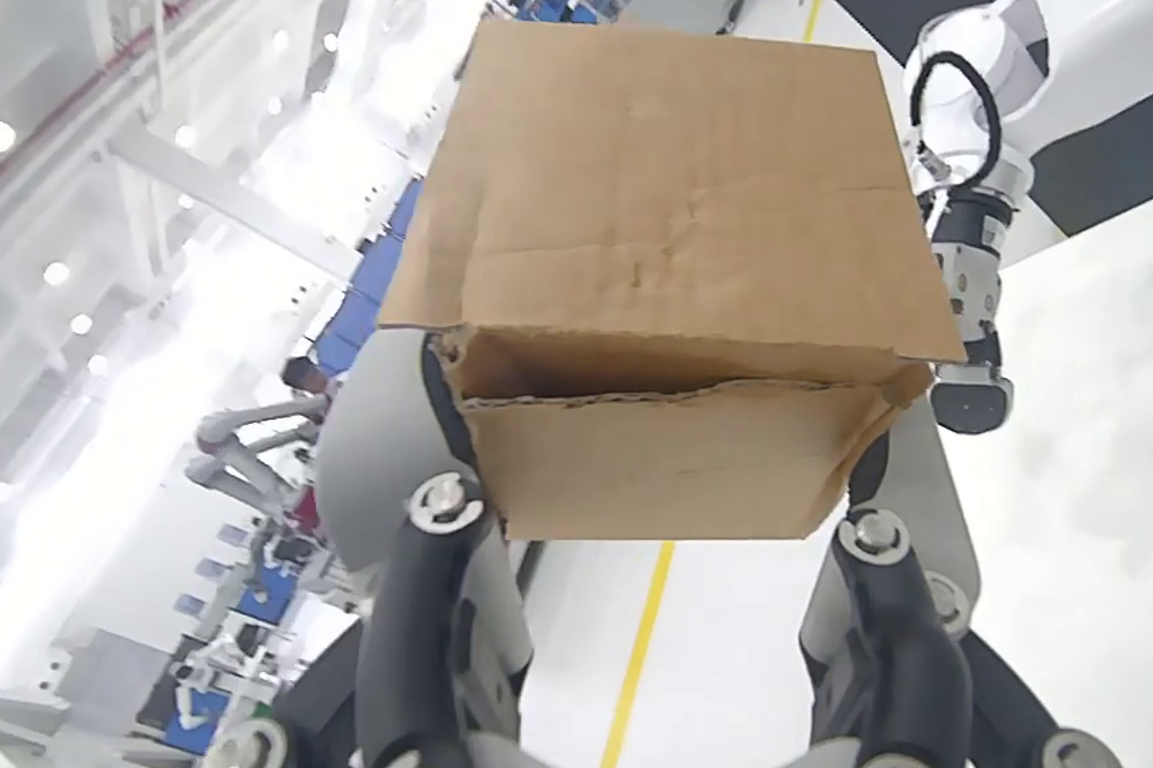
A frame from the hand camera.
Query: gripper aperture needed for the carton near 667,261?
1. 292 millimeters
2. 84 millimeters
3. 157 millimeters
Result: 2. 84 millimeters
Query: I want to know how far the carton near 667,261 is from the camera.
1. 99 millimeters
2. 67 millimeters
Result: 1. 99 millimeters
